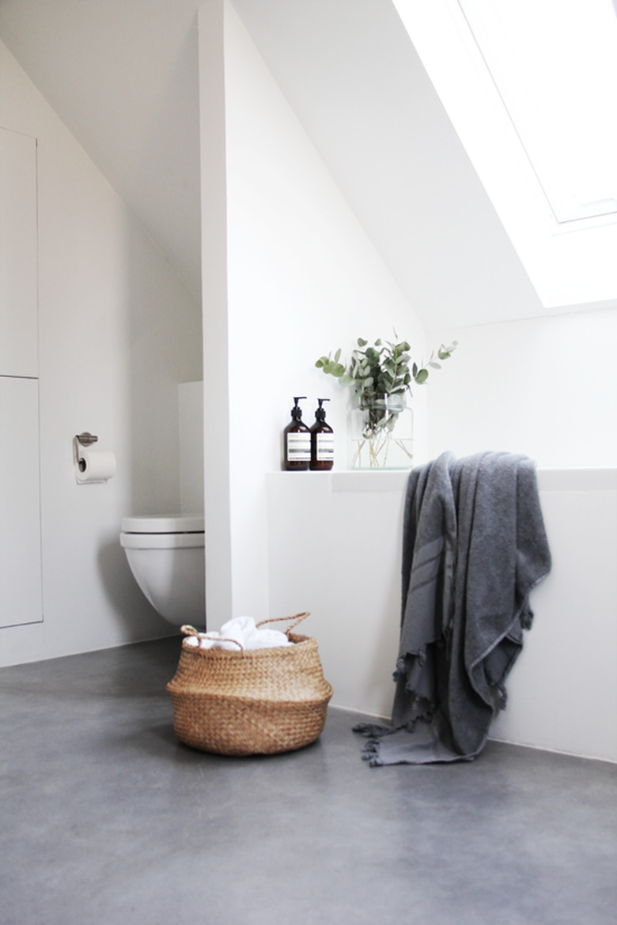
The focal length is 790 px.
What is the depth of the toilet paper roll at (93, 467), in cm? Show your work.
Endpoints: (75, 465), (116, 465)
Physical span ≈ 15.3 cm
Apparent span = 116 - 75 = 41 px
Distance = focal length × physical span / apparent span = 790 × 15.3 / 41 = 294.8 cm
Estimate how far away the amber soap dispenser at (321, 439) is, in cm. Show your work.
Endpoints: (321, 398), (321, 470)
Physical span ≈ 22.5 cm
Apparent span = 470 - 398 = 72 px
Distance = focal length × physical span / apparent span = 790 × 22.5 / 72 = 246.9 cm
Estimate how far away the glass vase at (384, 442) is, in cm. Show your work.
Endpoints: (406, 404), (406, 469)
Physical span ≈ 22.5 cm
Apparent span = 469 - 404 = 65 px
Distance = focal length × physical span / apparent span = 790 × 22.5 / 65 = 273.5 cm
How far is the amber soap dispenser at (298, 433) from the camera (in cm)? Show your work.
Endpoints: (297, 397), (297, 470)
Physical span ≈ 22.3 cm
Apparent span = 470 - 397 = 73 px
Distance = focal length × physical span / apparent span = 790 × 22.3 / 73 = 241.3 cm
